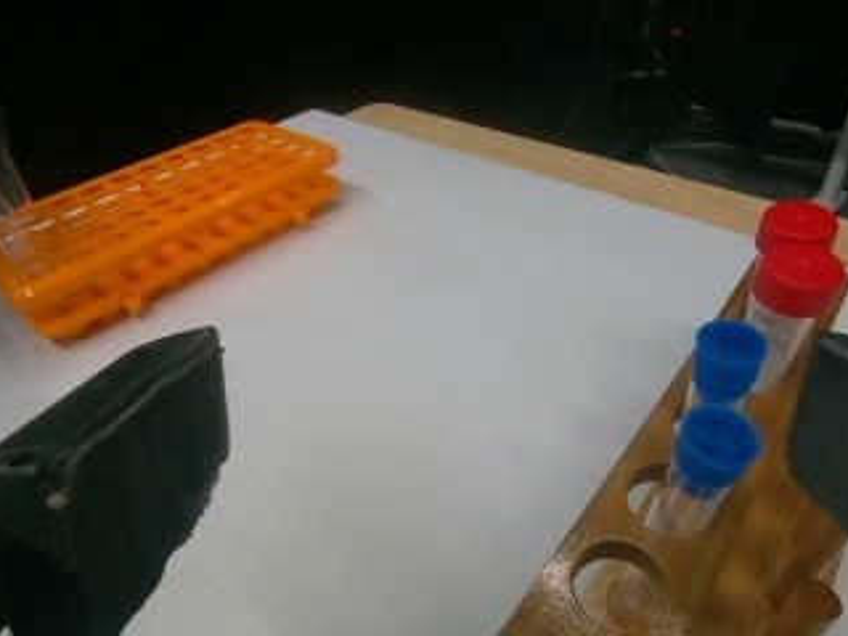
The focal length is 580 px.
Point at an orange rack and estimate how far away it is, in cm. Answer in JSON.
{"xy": [131, 231], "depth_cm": 37.2}
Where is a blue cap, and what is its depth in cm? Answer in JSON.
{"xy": [719, 435], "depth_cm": 12.8}
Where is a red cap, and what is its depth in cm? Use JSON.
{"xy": [801, 271], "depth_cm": 15.3}
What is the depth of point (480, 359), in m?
0.325
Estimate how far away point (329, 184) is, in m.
0.465
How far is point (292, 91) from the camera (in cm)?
122.3
